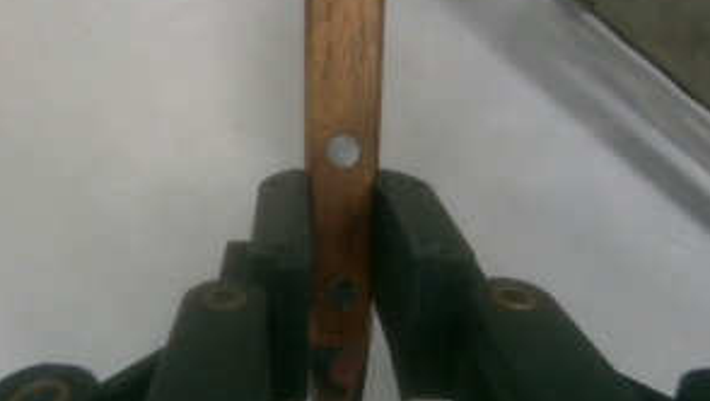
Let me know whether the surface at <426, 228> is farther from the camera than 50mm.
yes
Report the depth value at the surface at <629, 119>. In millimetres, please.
146mm, roughly.
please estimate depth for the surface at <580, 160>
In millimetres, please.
Maybe 144mm.
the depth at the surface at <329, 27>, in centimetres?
Roughly 8.1cm from the viewpoint.
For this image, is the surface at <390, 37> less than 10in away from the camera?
yes
